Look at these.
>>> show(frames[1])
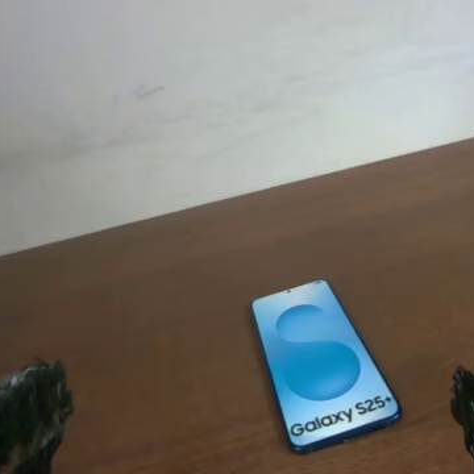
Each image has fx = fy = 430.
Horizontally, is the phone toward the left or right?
right
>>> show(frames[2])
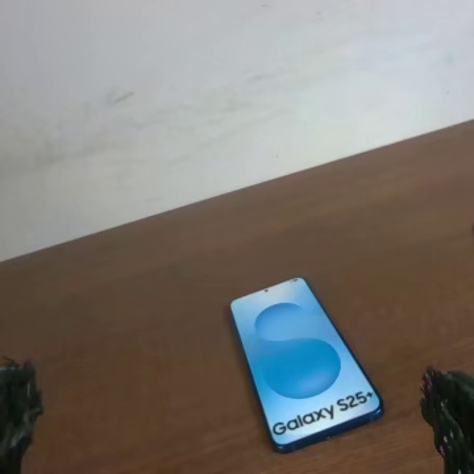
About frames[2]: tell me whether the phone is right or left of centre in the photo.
right
